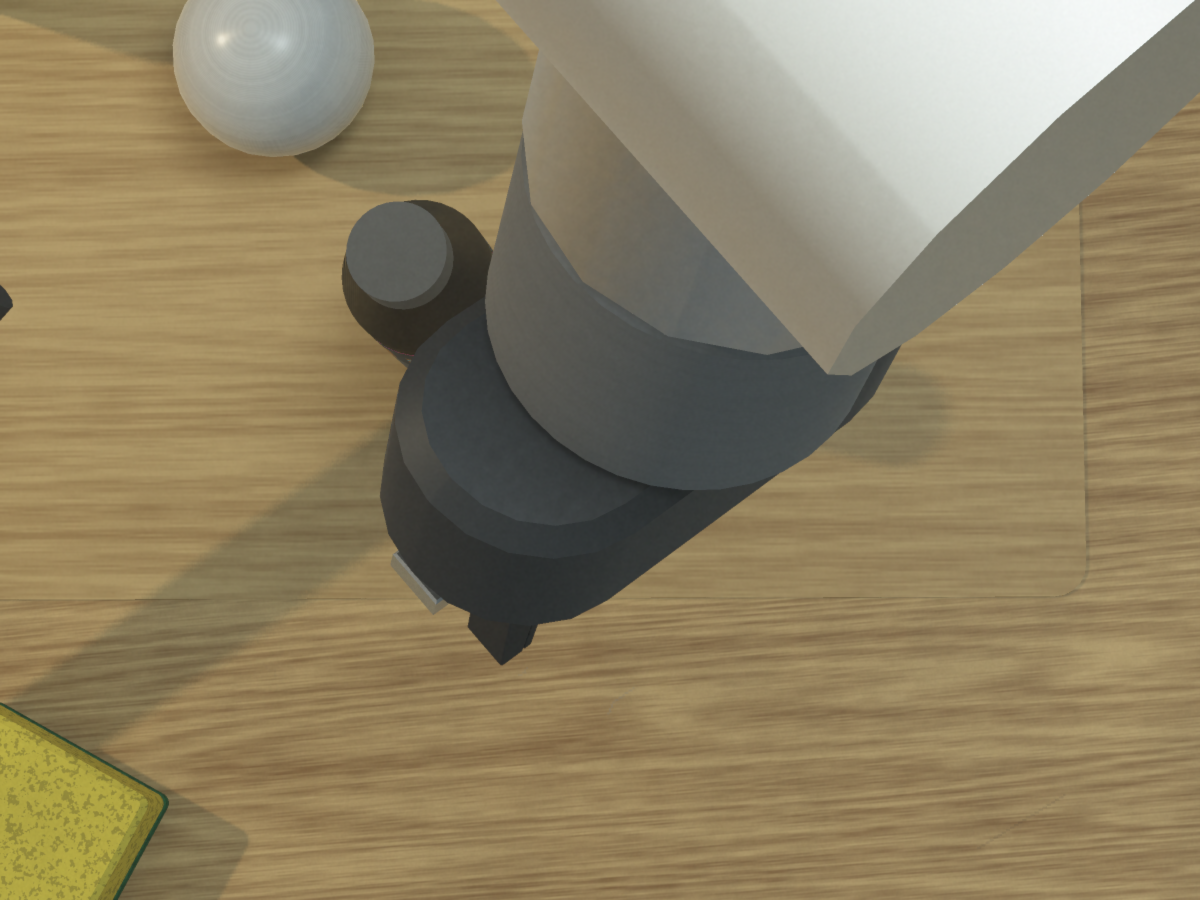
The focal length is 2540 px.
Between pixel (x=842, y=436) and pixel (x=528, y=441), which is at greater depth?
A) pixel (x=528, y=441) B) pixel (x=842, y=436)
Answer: B
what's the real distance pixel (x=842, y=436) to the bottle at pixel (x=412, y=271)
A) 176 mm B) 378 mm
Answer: A
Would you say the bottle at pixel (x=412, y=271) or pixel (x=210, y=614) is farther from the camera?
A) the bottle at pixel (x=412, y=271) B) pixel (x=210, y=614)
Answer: B
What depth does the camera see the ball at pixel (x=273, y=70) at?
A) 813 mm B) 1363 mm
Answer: A
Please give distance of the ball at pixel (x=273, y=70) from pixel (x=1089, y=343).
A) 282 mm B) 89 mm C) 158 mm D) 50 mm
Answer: A
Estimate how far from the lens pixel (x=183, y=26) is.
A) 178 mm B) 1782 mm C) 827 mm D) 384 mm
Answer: C
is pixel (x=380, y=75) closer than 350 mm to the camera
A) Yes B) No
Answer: B
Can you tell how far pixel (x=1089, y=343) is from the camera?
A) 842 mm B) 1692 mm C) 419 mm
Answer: A
